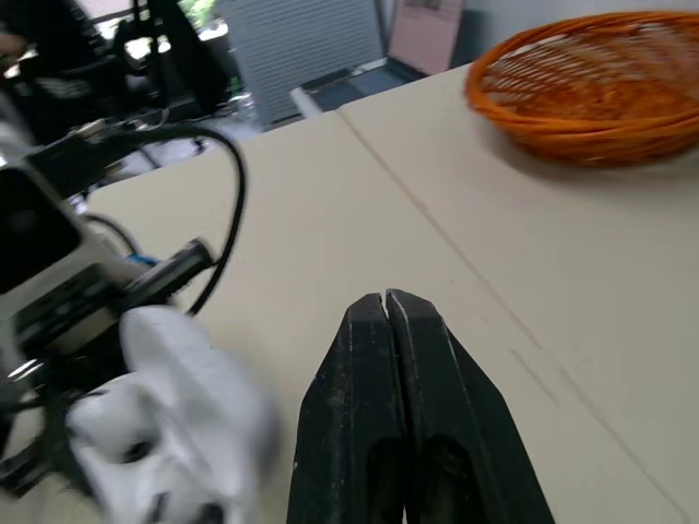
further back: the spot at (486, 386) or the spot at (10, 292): spot at (10, 292)
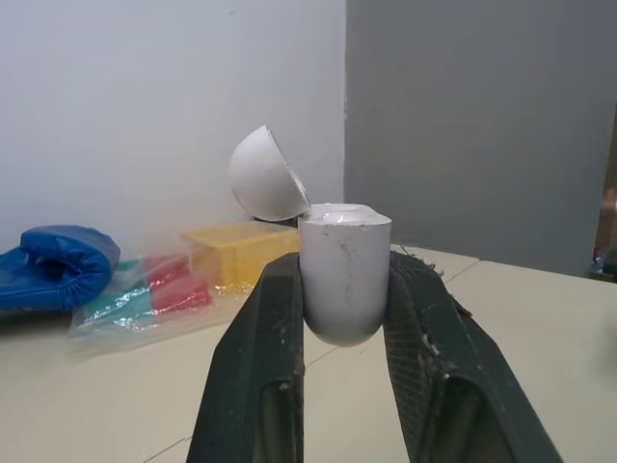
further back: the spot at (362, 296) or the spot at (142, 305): spot at (142, 305)
